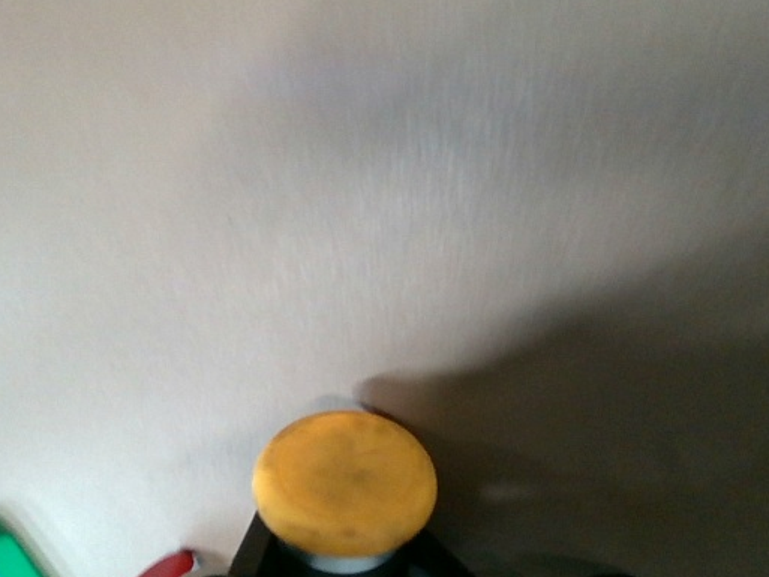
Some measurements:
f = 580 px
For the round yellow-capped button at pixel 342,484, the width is 38 millimeters.
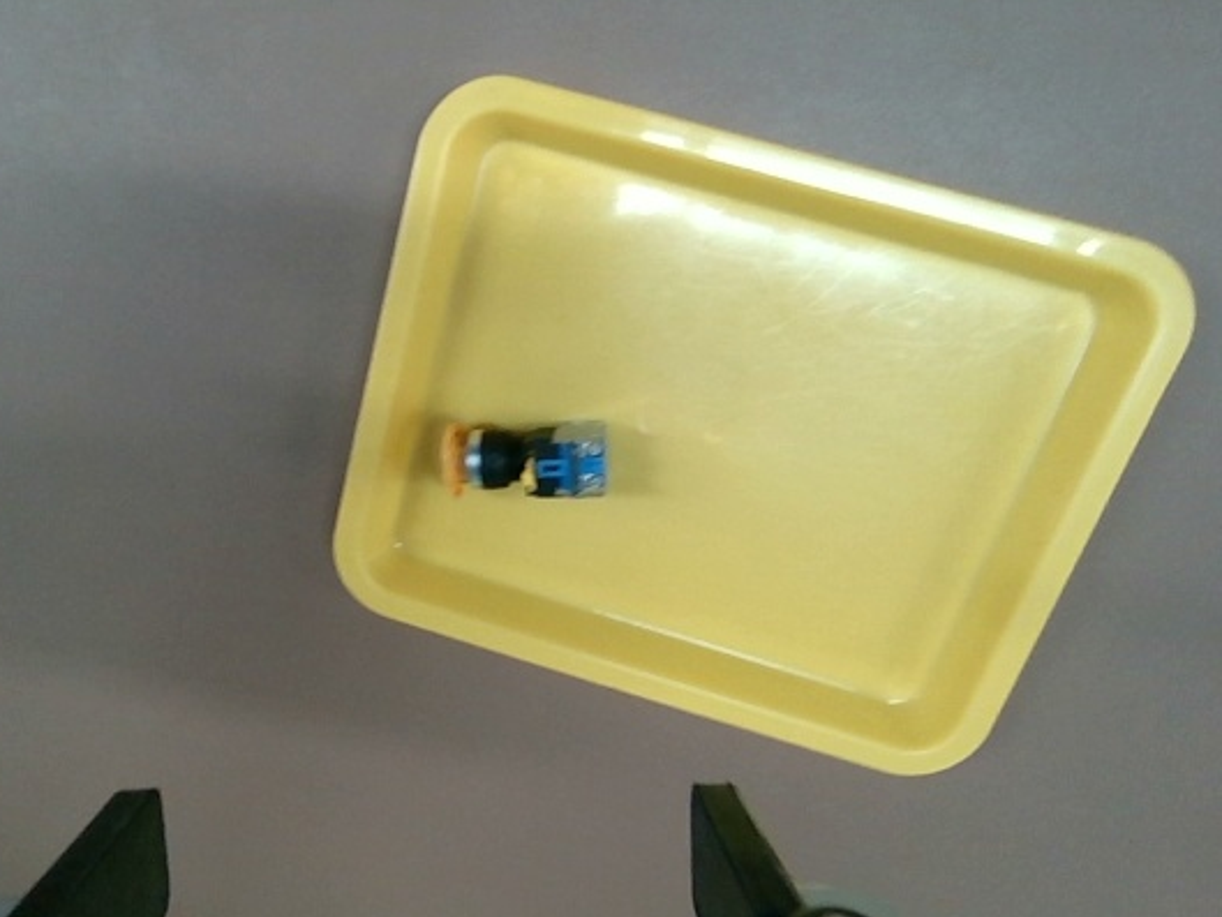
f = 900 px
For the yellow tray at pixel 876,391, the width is 333 millimeters.
